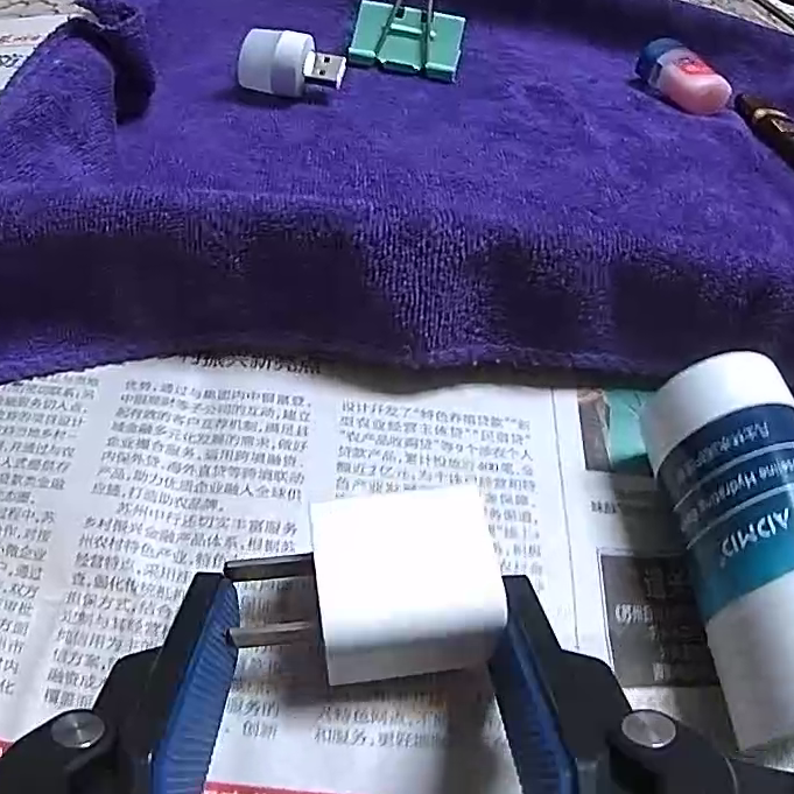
If the two objects were slid sideways until they lined up along the camera's line of sight, which would be blocked from view, the white cube-shaped plug adapter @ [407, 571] or the green binder clip?
the green binder clip

Rotate this image 180 degrees: would the white cube-shaped plug adapter then appear lower than the green binder clip?
no

Of the statements the green binder clip is nearer or the white cube-shaped plug adapter is nearer, regarding closeness to the lens, which one holds?
the white cube-shaped plug adapter is nearer

With pixel rows counted downward from the top edge, which has the smaller row number, the white cube-shaped plug adapter or the green binder clip?
the green binder clip

